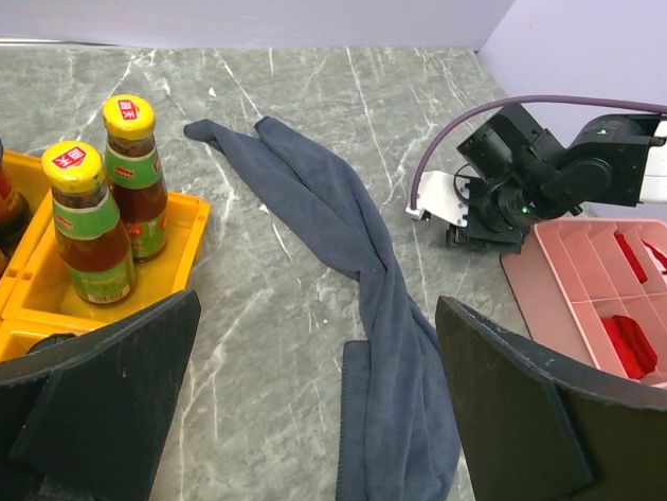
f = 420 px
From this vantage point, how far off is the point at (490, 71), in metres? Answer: 0.901 m
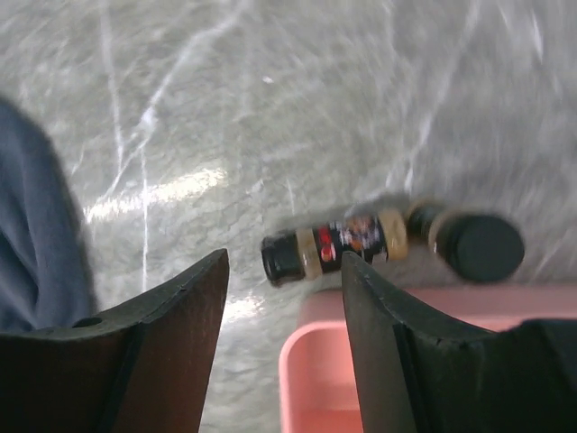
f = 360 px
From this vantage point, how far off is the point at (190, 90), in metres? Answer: 0.283 m
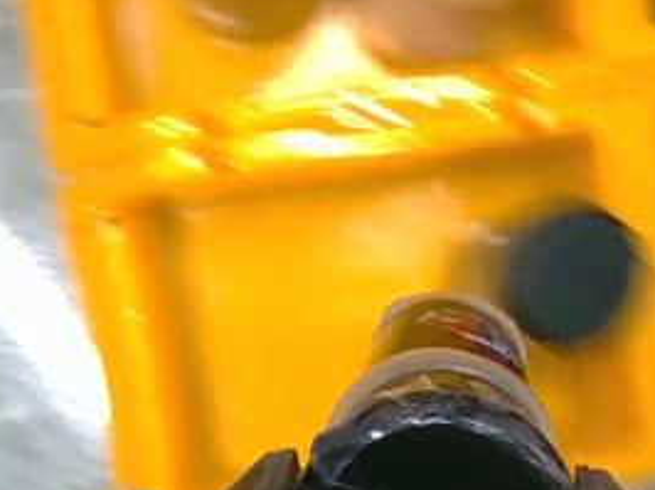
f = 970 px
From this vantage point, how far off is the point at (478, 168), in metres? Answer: 0.358 m
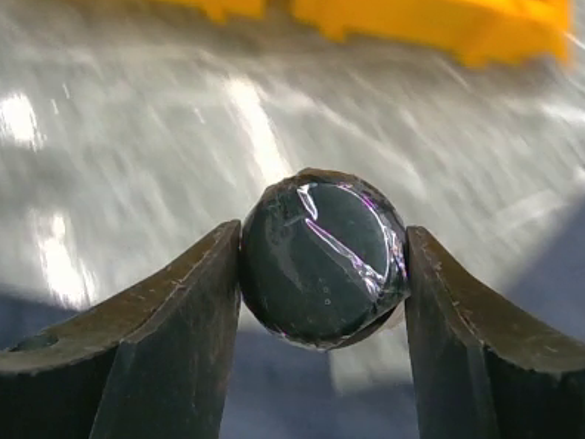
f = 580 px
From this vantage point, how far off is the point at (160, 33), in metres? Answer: 0.347 m
